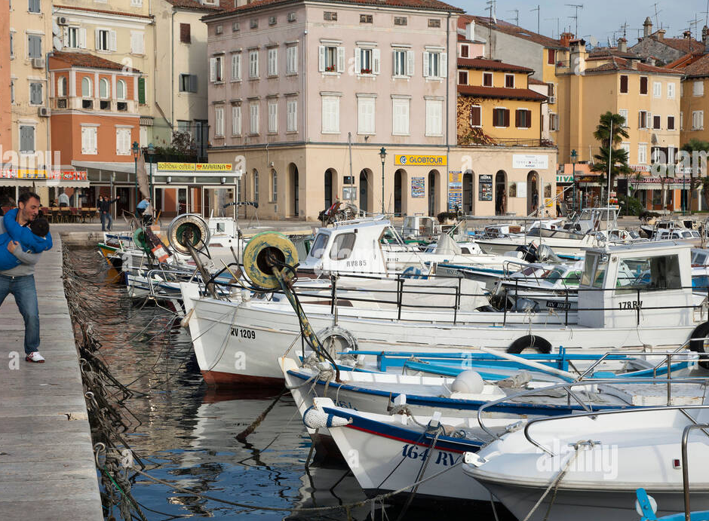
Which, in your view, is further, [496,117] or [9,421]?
[496,117]

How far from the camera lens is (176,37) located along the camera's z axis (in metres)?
74.1

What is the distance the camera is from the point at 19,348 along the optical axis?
13541 millimetres

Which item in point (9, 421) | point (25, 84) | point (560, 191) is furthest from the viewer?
point (560, 191)

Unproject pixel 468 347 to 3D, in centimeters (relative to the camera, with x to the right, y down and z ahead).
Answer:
(172, 131, 1662)

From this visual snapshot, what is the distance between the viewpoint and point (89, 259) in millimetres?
45309

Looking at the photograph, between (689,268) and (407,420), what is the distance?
27.4ft

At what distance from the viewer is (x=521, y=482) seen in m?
8.61

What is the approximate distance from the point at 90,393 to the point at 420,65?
5509 cm

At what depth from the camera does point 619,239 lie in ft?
114

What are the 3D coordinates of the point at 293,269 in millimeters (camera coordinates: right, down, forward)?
(-854, 126, 15356)

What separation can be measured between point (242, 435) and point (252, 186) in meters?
52.2

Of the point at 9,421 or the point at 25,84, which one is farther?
the point at 25,84

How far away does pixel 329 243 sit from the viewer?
24027 millimetres

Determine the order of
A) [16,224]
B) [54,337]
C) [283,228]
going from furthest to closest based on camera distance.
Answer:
1. [283,228]
2. [54,337]
3. [16,224]

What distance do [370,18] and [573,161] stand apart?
1977 centimetres

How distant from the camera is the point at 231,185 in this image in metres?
62.7

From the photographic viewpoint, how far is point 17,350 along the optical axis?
13.4 meters

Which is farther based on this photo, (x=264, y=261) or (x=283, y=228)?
(x=283, y=228)

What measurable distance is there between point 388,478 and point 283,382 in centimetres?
738

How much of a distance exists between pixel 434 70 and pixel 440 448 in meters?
56.6

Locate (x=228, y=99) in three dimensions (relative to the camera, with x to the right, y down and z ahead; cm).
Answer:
(-779, -995, 6888)

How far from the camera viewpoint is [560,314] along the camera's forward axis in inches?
722
